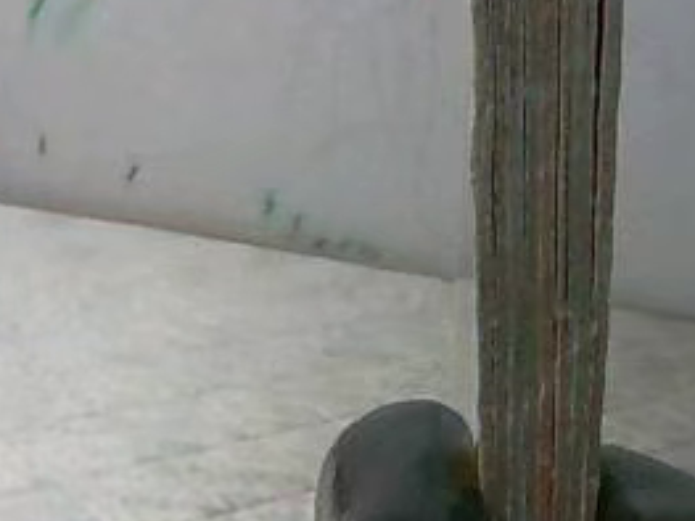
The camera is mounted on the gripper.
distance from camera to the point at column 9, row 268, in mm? I'd say 1271mm.
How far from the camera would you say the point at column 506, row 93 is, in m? That's 0.076m.
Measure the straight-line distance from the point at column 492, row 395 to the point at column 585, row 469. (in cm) They're about 0.9cm apart.
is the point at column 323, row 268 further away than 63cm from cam yes
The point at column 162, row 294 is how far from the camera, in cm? 125.7cm.
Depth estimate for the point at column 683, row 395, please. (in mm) 1197mm, roughly.
